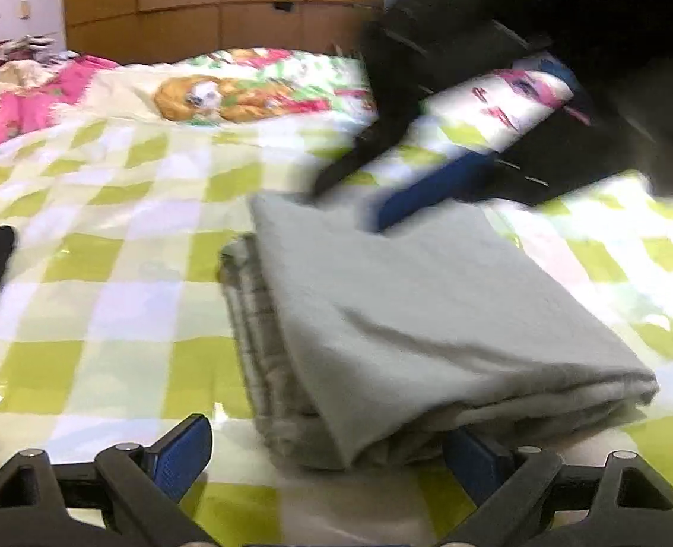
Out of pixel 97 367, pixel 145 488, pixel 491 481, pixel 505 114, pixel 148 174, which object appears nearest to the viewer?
pixel 145 488

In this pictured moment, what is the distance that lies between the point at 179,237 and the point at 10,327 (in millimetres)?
146

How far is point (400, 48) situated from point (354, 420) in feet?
0.38

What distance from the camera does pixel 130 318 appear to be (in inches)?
9.90

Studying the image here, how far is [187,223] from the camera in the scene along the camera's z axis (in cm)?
34.7

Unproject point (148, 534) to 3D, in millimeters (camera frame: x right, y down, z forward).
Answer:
(-31, 42, 58)

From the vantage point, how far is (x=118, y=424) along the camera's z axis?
188 mm

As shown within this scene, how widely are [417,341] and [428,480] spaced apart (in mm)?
57

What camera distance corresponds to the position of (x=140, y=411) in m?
0.20

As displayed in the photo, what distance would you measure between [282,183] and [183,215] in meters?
0.10

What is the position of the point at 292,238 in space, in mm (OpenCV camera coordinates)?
(-24, -19, 244)

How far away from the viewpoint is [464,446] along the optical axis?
11.5 centimetres

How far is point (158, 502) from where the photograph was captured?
0.07m

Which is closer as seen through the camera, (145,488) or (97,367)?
(145,488)

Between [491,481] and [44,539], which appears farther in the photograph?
[491,481]

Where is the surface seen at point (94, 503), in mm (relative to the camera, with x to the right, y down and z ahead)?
(-56, 51, 80)

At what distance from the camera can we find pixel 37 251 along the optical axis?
30.0 centimetres

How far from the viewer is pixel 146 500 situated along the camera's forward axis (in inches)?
2.68

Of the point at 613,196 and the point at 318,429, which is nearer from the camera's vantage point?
the point at 318,429

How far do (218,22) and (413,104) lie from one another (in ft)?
7.65

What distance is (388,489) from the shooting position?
155mm

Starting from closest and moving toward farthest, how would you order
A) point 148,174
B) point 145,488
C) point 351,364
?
point 145,488 < point 351,364 < point 148,174

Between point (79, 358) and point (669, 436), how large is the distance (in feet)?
1.09
